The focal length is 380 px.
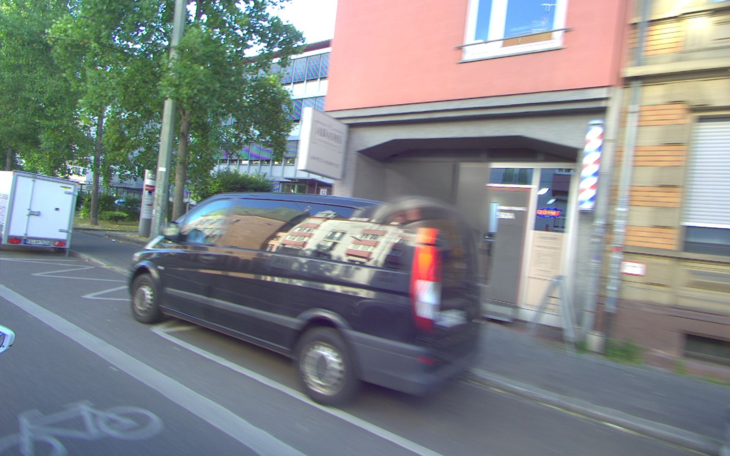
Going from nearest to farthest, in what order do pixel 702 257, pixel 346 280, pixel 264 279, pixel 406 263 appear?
pixel 406 263
pixel 346 280
pixel 264 279
pixel 702 257

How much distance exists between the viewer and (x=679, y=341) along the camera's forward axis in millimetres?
5503

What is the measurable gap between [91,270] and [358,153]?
685cm

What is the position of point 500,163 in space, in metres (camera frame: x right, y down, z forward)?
(2.96, -1.59, 8.28)

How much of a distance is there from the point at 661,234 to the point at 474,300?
4.02 m

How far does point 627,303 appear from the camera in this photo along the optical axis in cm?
590

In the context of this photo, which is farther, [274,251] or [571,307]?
[571,307]

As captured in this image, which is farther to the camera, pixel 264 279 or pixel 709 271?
pixel 709 271

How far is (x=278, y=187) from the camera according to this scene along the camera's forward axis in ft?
104

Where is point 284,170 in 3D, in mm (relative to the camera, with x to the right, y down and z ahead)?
(-6878, -5507, 31499)

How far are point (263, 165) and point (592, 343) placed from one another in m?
30.7

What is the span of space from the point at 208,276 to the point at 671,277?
663 centimetres

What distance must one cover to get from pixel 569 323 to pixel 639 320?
959 mm

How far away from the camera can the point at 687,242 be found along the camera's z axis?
5848 millimetres

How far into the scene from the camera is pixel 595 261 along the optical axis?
19.9 ft

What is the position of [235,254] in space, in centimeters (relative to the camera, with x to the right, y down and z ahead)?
(-145, 17, 413)

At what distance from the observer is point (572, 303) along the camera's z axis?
254 inches

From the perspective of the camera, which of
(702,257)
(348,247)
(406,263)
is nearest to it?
(406,263)

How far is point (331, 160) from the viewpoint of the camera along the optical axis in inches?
331

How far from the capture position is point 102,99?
39.5 ft

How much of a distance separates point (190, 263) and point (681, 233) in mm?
7024

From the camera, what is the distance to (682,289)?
5.72m

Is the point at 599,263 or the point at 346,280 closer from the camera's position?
the point at 346,280
